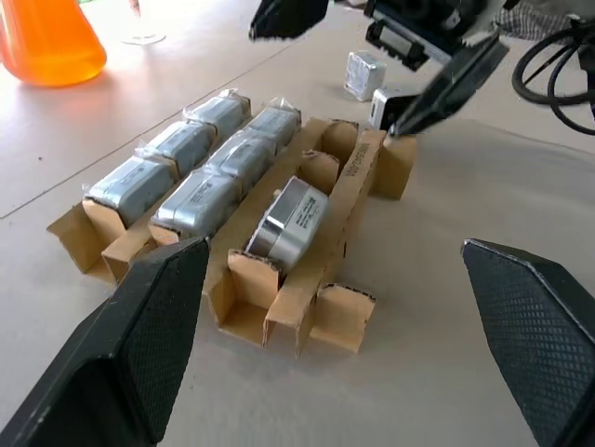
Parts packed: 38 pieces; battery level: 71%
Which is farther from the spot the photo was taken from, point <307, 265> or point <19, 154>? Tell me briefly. Point <19, 154>, it's more distant.
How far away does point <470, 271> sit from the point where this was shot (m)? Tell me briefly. Point <470, 271> sits about 0.096 m away.
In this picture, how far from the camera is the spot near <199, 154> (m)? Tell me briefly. About 0.242 m.
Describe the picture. Silver box-shaped parts sit in a cardboard insert on a pale table, with black gripper fingers at the edges and another gripper behind.
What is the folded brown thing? It is a cardboard packing insert with slots.
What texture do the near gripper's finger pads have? They have a fine mesh-like texture.
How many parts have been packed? 38 pieces
